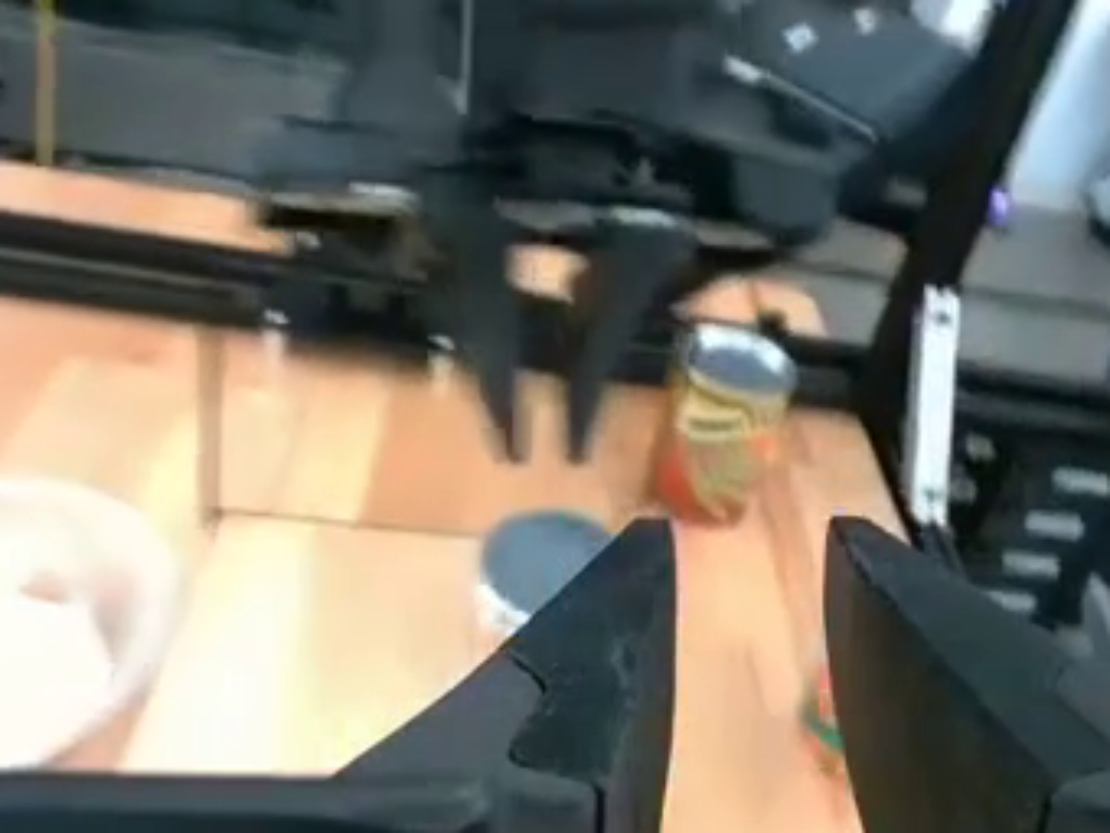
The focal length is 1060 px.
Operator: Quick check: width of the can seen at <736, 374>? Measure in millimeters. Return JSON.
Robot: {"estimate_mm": 66}
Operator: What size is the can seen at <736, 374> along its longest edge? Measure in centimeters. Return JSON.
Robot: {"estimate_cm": 11.7}
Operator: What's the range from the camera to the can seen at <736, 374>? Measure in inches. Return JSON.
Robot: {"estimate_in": 23.3}
